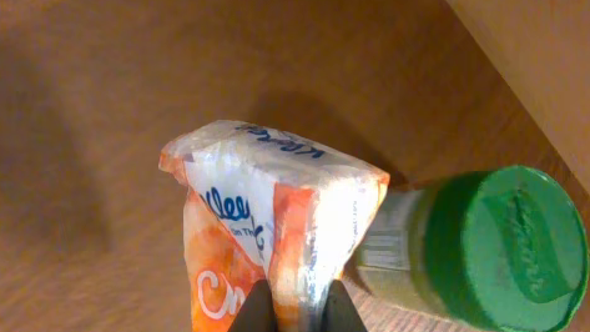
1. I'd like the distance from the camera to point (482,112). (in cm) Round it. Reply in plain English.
From the lens, point (482,112) is about 27 cm away.
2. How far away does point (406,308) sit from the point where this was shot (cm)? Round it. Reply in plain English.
In camera coordinates, point (406,308) has a depth of 20 cm.
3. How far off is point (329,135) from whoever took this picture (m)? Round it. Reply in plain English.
Point (329,135) has a depth from the camera of 0.23 m.
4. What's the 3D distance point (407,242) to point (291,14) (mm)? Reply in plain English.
The distance separating point (407,242) and point (291,14) is roughly 143 mm.
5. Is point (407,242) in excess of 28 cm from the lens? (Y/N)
N
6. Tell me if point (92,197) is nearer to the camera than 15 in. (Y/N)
Y
